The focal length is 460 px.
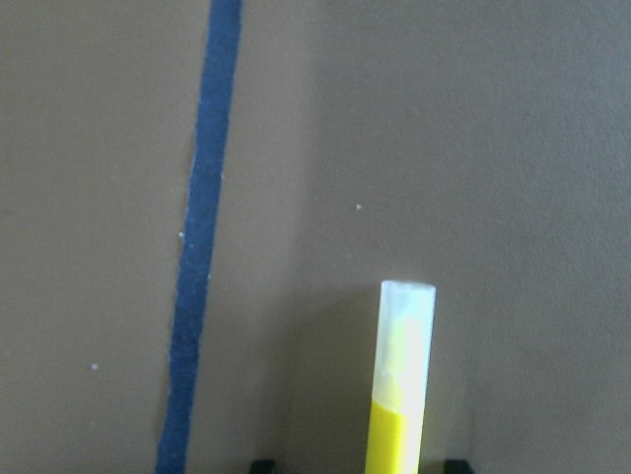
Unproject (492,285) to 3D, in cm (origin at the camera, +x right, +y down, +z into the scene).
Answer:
(5.4, 1.5, 14.0)

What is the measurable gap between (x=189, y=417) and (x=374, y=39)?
0.433 feet

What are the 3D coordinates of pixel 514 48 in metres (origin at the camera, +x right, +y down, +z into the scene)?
(0.058, -0.055, 0.133)

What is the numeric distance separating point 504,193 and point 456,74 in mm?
38

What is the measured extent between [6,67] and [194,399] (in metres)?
0.12

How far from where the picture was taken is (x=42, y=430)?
0.500 feet

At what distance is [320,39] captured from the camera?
0.14 m

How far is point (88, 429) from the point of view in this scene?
152mm

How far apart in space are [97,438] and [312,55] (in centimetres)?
14.2

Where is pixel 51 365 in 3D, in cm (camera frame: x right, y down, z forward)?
(-8.7, 4.3, 15.0)

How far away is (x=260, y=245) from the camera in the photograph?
14.3 cm

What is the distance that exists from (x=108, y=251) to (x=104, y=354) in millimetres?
34

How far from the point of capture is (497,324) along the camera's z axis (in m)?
0.14

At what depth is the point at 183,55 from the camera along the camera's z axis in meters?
0.14

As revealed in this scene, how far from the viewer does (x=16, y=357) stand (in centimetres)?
15.1

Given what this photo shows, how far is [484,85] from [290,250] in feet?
0.25

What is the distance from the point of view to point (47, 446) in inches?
6.02

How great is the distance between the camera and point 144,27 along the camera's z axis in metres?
0.14
